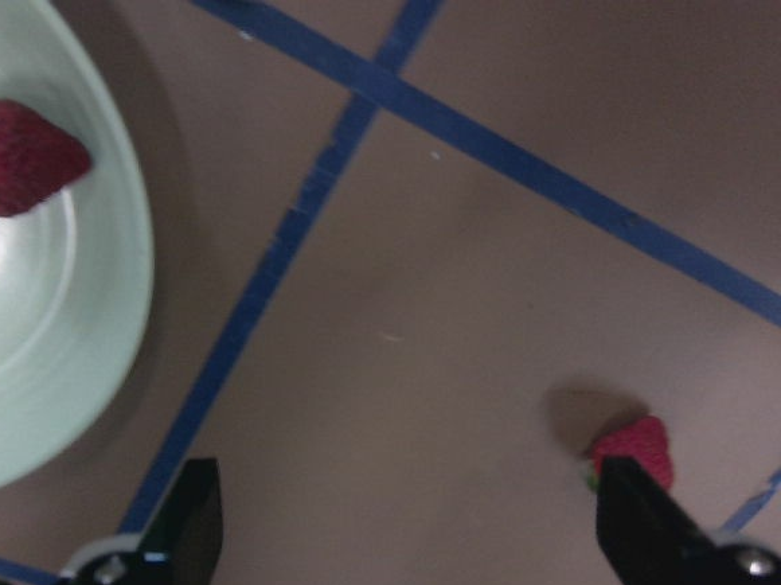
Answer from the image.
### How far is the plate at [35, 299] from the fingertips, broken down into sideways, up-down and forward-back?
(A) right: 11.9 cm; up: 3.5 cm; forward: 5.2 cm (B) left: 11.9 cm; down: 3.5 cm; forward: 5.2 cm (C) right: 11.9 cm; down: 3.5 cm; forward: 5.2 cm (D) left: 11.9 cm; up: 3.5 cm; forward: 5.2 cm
(D) left: 11.9 cm; up: 3.5 cm; forward: 5.2 cm

